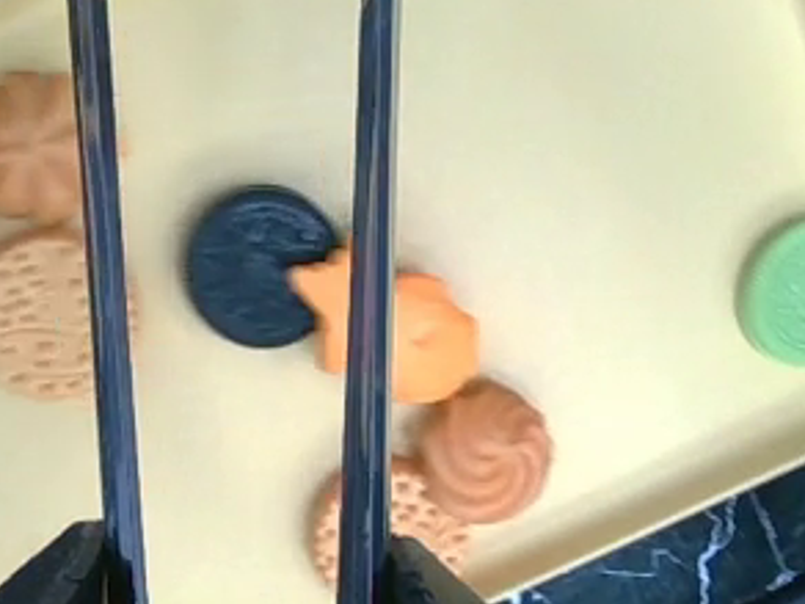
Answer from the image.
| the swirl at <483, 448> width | 4.0 centimetres. |
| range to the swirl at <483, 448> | 31.1 centimetres. |
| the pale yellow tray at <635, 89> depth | 30.5 centimetres. |
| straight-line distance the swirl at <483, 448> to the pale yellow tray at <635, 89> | 11.1 centimetres. |
